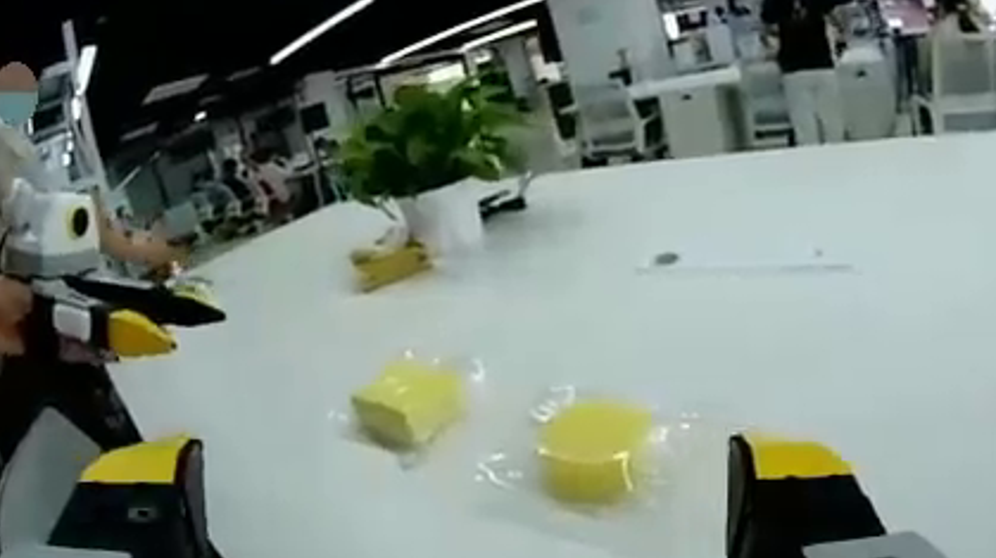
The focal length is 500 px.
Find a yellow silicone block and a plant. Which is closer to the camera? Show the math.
Yellow silicone block: at (590, 447), depth ≈ 30.7 cm
Plant: at (438, 138), depth ≈ 89.2 cm
Depths: 30.7 < 89.2
Closer: yellow silicone block
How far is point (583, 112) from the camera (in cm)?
376.4
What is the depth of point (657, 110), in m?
3.273
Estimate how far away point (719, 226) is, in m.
0.691
